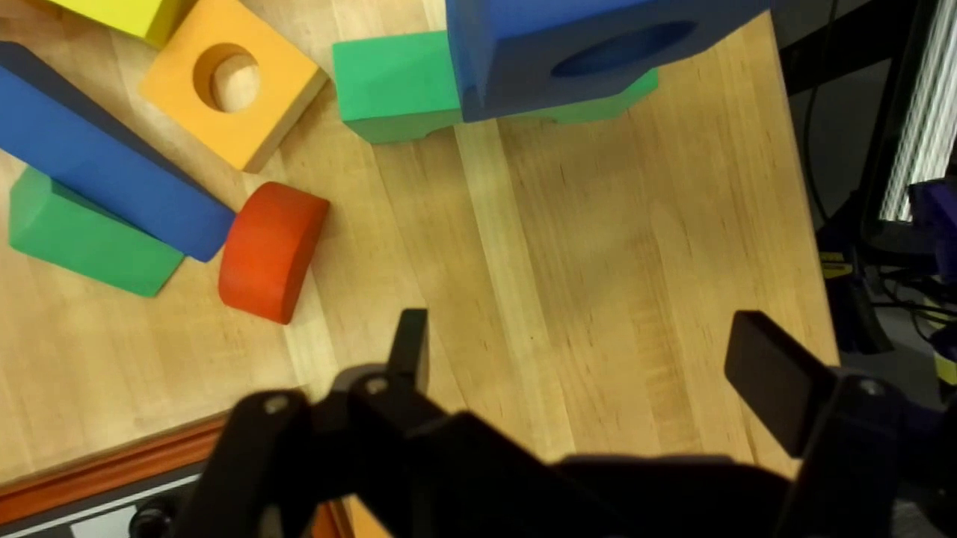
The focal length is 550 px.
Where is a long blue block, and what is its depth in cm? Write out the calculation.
Position in the image: (61, 133)
Edges: (74, 191), (125, 126)
Apparent span = √((125 − 74)² + (191 − 126)²) = 83 px
Physical span ≈ 4.6 cm
Distance from the camera = focal length × physical span ÷ apparent span = 550 × 4.6 ÷ 83 = 30.5 cm
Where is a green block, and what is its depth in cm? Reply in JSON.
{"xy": [68, 232], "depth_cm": 28.9}
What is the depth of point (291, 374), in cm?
34.4
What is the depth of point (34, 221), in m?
0.28
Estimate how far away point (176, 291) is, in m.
0.34
